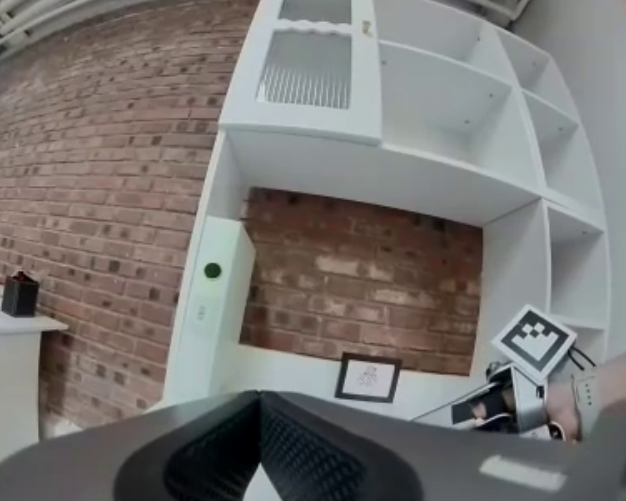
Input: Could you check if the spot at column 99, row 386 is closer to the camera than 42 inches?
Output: yes
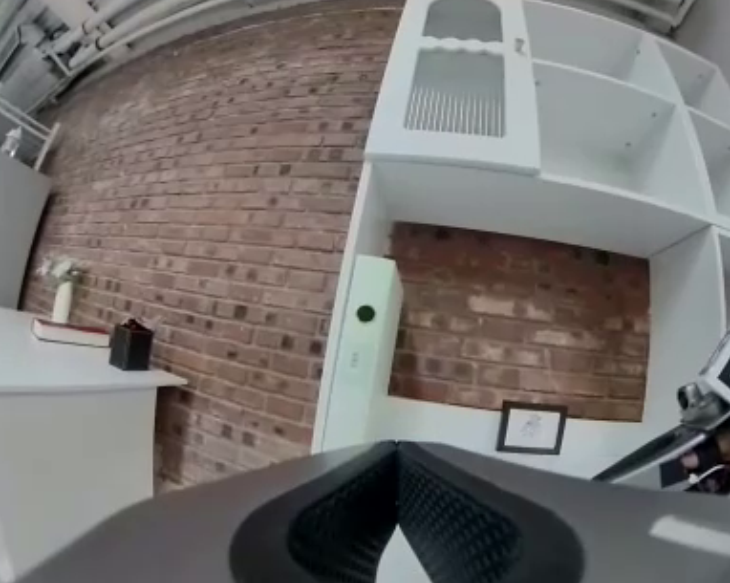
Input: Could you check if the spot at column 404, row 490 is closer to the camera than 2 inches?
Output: no
